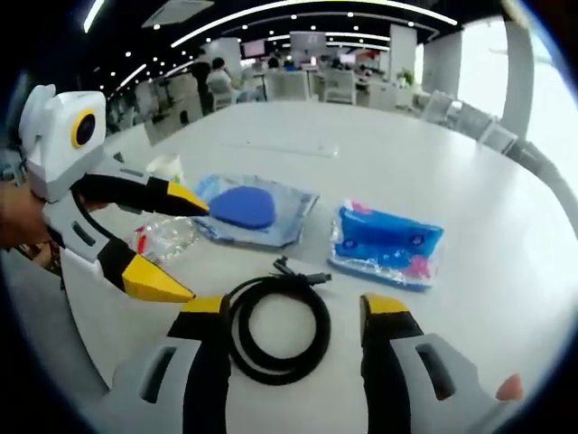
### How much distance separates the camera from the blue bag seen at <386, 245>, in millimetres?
209mm from the camera.

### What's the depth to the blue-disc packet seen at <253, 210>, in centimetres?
About 27.2cm from the camera.

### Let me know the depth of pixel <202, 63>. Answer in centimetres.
223.7cm from the camera.

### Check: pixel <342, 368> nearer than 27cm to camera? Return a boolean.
true

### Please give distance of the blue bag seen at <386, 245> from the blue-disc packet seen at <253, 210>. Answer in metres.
Estimated: 0.186m.

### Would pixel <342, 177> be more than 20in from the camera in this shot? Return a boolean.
false

